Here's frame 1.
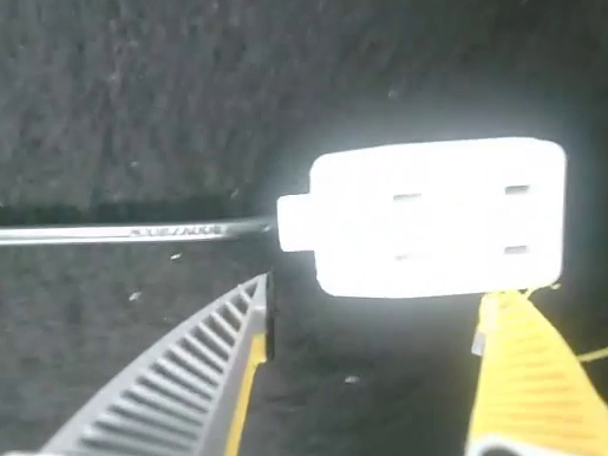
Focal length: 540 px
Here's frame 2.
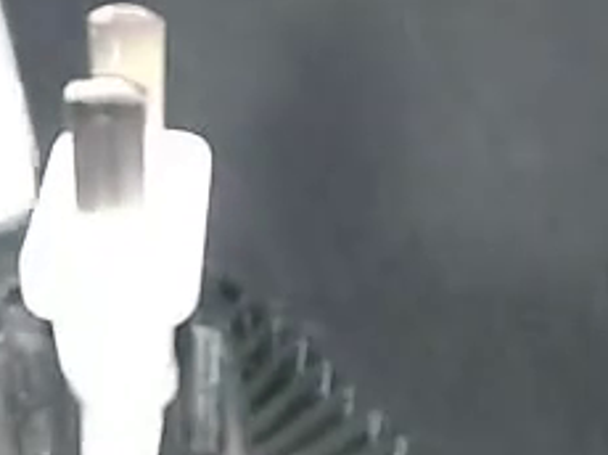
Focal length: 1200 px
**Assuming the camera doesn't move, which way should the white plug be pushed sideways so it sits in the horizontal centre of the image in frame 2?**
right

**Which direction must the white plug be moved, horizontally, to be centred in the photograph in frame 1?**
left

